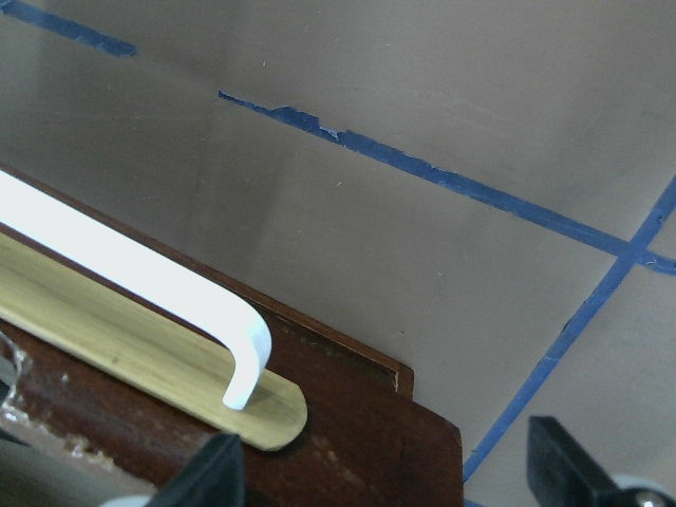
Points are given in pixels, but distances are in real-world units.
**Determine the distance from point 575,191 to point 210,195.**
Approximately 21.2 cm.

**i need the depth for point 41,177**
Approximately 32.7 cm.

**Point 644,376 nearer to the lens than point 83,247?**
Nope.

